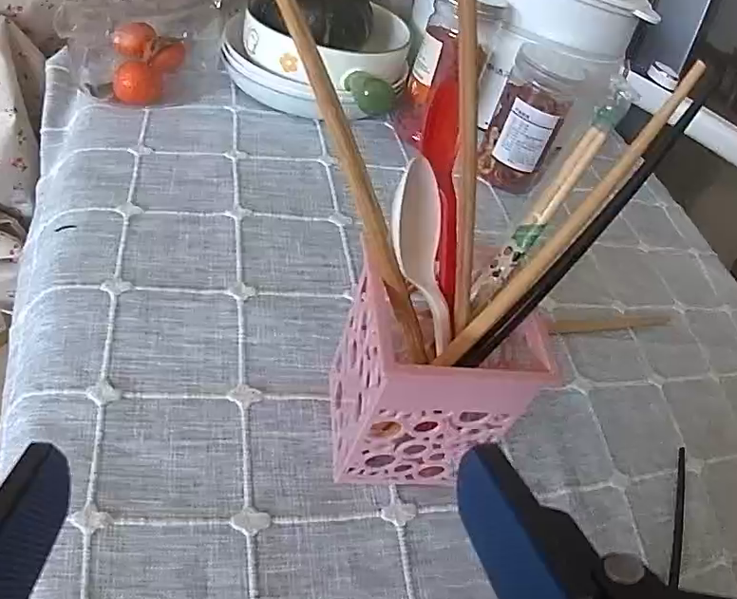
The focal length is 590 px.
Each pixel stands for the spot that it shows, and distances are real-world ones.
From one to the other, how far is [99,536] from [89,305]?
135 mm

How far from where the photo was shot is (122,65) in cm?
42.2

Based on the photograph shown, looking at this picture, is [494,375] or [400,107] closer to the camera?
[494,375]

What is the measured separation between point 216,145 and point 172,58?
4.96 inches

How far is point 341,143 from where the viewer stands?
0.20 metres

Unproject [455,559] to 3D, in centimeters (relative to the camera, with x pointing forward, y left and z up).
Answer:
(26.0, -4.6, -12.4)

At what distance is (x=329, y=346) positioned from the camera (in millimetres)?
329

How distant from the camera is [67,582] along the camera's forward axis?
0.20 metres

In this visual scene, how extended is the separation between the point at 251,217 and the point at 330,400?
14.4 centimetres

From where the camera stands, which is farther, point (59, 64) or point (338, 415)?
point (59, 64)

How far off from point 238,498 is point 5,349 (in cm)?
49.4

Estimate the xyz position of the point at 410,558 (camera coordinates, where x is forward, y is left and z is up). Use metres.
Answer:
(0.255, -0.023, -0.120)

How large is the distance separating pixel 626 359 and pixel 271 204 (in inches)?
10.83

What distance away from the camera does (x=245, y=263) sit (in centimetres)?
35.3

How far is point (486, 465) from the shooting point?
107mm

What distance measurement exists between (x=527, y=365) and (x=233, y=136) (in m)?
0.31

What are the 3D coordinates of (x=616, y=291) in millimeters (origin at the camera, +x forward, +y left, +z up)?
(439, -200, 6)

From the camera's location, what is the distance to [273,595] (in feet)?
0.74

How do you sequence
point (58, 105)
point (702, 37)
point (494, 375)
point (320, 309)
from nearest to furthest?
point (494, 375) → point (320, 309) → point (58, 105) → point (702, 37)

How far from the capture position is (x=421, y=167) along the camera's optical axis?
23.0 cm

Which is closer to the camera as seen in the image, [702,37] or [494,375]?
[494,375]

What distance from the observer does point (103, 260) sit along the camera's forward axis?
32.2 cm

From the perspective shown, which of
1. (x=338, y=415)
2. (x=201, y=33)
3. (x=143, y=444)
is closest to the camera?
(x=143, y=444)
